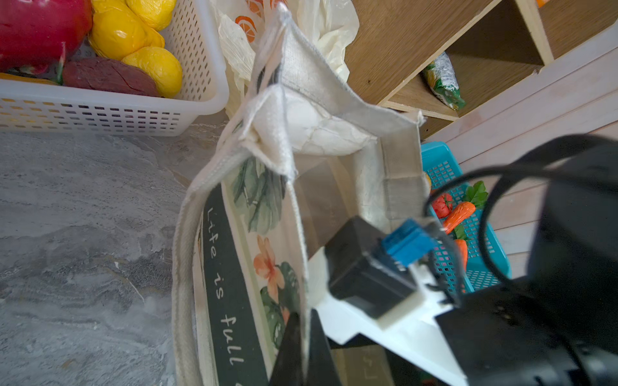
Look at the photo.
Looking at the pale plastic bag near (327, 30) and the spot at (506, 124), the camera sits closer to the pale plastic bag near (327, 30).
